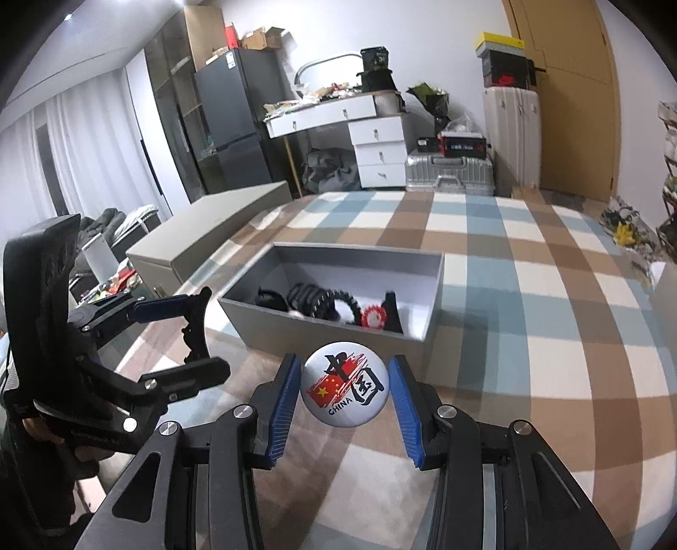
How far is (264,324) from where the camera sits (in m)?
0.207

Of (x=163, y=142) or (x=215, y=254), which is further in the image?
(x=163, y=142)

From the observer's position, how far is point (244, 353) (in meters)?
0.249

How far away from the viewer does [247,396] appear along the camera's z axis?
0.680 ft

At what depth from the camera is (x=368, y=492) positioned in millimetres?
132

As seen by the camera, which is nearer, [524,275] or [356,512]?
[356,512]

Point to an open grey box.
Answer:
(330, 338)

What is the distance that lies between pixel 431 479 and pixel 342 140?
7.285 ft

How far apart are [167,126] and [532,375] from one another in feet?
10.261

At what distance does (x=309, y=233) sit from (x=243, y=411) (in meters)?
0.388

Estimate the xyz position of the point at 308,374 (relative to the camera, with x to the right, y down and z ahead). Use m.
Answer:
(-0.018, 0.038, 0.120)

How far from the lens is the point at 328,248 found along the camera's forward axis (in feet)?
0.836

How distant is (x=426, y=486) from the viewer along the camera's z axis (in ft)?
0.417

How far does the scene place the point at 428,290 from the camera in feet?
0.768

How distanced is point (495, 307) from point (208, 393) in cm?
29.5

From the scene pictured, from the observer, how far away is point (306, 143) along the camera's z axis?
6.518ft

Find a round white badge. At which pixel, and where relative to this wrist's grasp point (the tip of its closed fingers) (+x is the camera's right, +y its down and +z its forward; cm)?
(345,382), offset (-0.2, 0.5, -1.3)

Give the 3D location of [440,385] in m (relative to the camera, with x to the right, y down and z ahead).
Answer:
(0.073, 0.071, 0.184)

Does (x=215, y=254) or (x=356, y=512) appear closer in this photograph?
(x=356, y=512)
